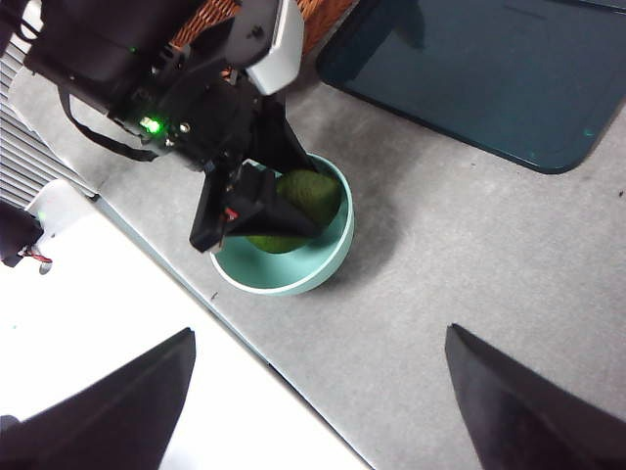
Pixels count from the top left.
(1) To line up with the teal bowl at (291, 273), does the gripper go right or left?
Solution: left
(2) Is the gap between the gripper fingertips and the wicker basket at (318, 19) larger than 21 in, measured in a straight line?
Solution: no
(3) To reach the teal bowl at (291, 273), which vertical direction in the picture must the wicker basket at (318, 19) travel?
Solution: down
